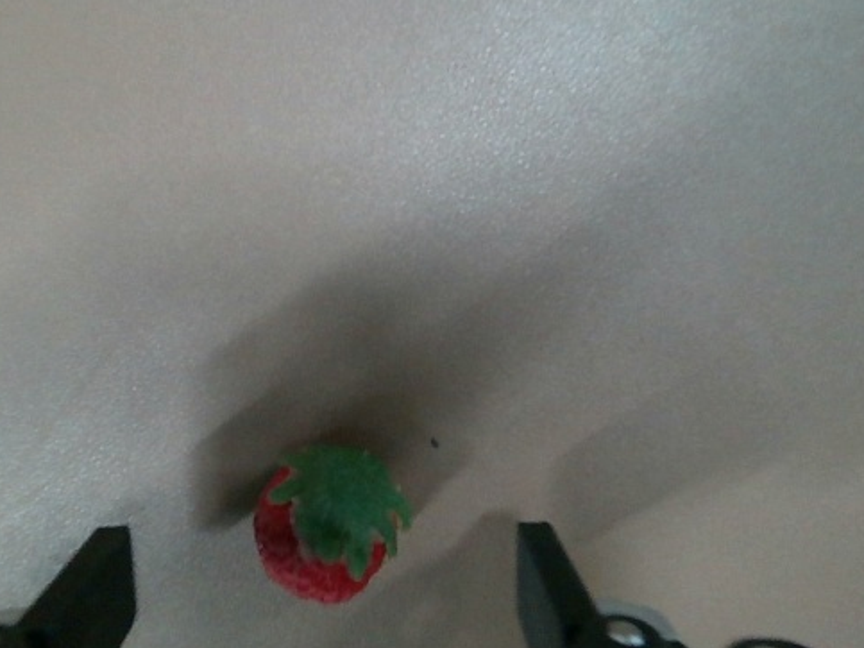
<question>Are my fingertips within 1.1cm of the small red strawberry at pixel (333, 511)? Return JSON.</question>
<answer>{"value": false}</answer>
